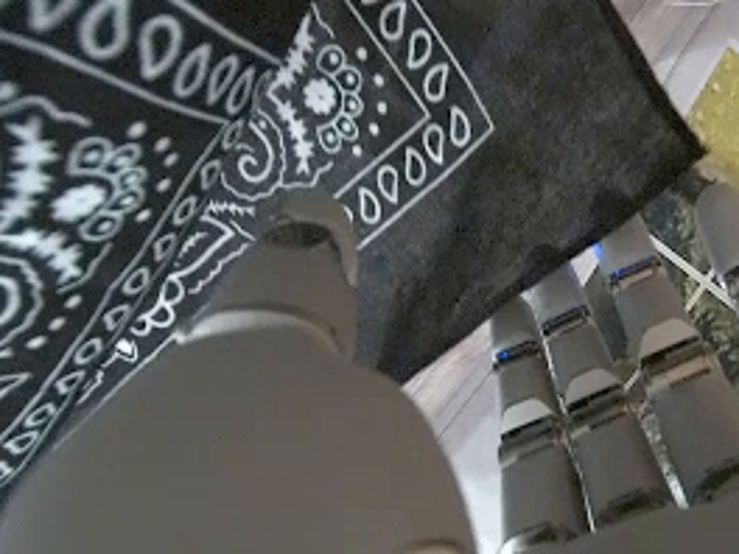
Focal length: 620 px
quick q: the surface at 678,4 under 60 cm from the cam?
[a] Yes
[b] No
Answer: [a]
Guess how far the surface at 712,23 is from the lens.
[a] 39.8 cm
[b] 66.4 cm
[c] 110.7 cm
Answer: [a]
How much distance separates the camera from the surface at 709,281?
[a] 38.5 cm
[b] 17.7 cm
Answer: [a]
